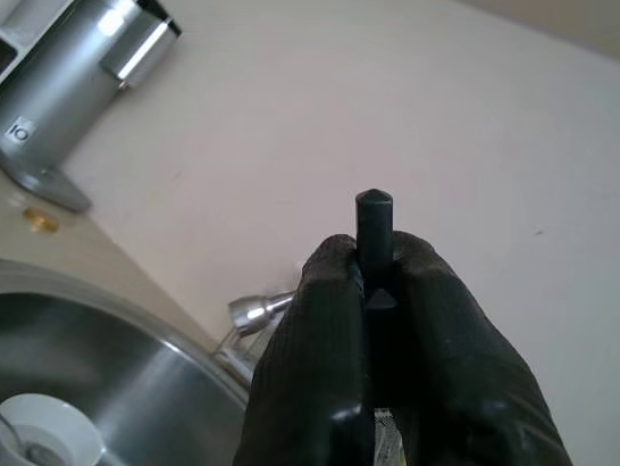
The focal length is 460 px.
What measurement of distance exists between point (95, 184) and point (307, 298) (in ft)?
3.080

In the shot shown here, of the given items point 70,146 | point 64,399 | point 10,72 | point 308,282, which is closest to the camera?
point 308,282

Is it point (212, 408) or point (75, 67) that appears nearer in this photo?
point (212, 408)

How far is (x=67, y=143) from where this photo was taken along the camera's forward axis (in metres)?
0.913

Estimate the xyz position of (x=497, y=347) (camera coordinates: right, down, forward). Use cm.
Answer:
(2.7, 1.6, 6.5)

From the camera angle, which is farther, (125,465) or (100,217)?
(100,217)

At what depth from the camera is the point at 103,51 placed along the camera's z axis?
33.77 inches

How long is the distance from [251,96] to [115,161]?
29.8cm

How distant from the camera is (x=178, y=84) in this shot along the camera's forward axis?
3.009 feet

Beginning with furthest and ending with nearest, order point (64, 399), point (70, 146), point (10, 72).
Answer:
point (70, 146) → point (10, 72) → point (64, 399)

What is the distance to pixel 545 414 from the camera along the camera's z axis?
65 mm

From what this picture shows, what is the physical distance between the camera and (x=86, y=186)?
91.2 centimetres

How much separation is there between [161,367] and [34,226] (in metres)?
0.265

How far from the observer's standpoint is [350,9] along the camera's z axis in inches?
34.05

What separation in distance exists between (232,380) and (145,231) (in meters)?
0.357

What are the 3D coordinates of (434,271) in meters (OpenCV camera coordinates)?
(0.021, 0.006, 0.078)

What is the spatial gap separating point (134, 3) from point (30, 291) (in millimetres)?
619

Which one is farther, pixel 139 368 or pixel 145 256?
pixel 145 256

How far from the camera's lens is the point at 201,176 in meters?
0.848

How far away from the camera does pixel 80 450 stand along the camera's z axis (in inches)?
20.56

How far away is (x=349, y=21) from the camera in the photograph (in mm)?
860

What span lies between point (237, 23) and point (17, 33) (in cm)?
38.2

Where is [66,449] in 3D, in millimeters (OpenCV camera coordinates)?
(-263, 234, 516)
